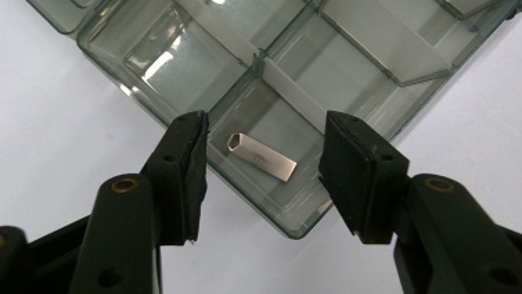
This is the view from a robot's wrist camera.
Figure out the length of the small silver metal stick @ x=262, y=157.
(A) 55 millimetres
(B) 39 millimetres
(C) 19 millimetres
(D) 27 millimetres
B

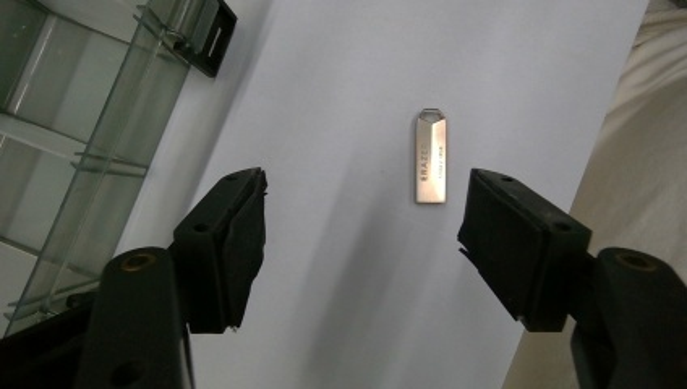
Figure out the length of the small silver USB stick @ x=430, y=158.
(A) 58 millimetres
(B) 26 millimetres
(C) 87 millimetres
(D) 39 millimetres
D

